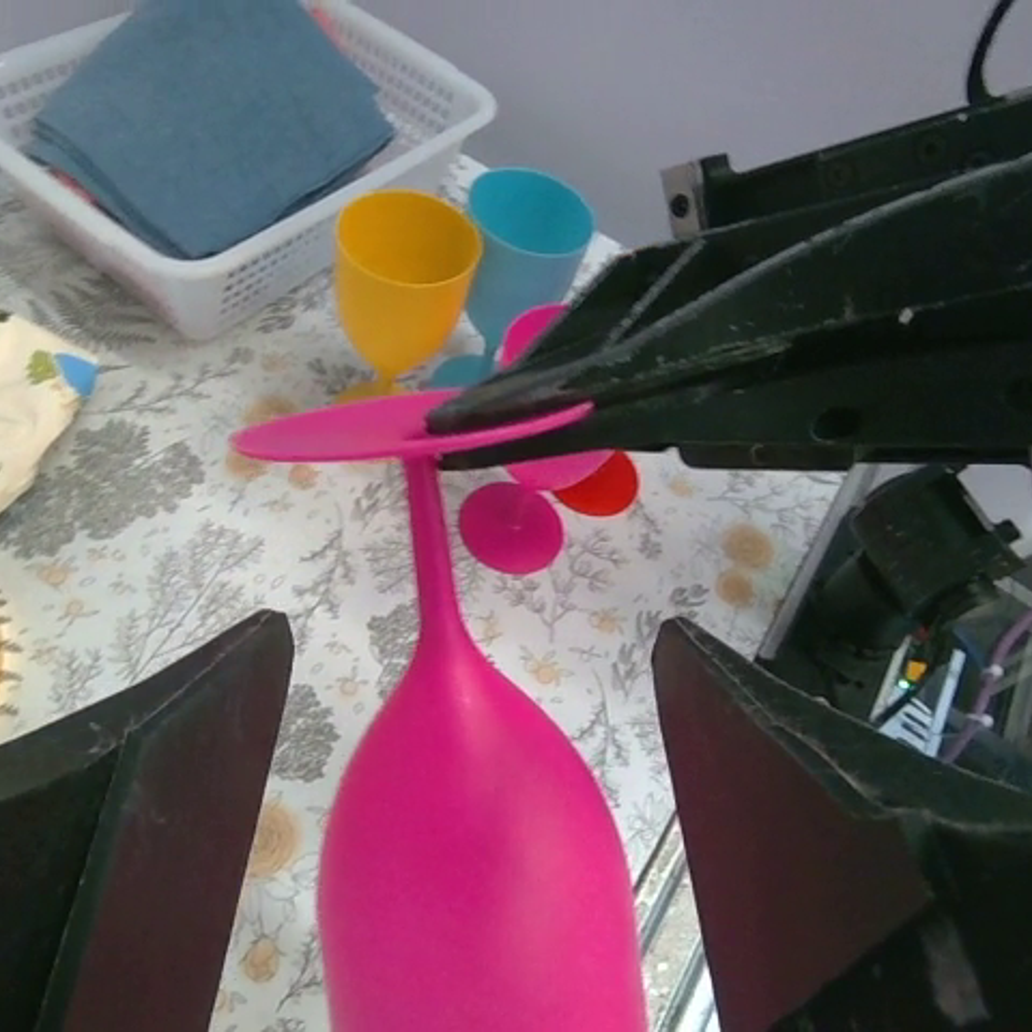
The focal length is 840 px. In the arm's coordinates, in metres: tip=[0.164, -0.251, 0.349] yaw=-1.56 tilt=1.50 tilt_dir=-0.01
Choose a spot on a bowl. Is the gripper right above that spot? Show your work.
Bowl: pixel (467, 863)
Going straight down, the gripper lands at: (427, 717)
Gap right in the picture ~ 0.011 m
Gap up in the picture ~ -0.028 m
Picture right, in the arm's axes = (cos(yaw), sin(yaw)) = (cos(-1.56), sin(-1.56)) = (0.011, -1.000)
Picture up, in the arm's axes = (-sin(yaw), cos(yaw)) = (1.000, 0.011)
Move = gap right * picture right + gap up * picture up = 0.011 * (0.011, -1.000) + (-0.028) * (1.000, 0.011) = (-0.028, -0.011) m
New position = tip + move = (0.164, -0.251) + (-0.028, -0.011) = (0.136, -0.262) m
Length of the move = sqrt((-0.028)**2 + (-0.011)**2) = 0.030 m
Lined up (within 0.02 m)? 0.030 >= 0.02, so no
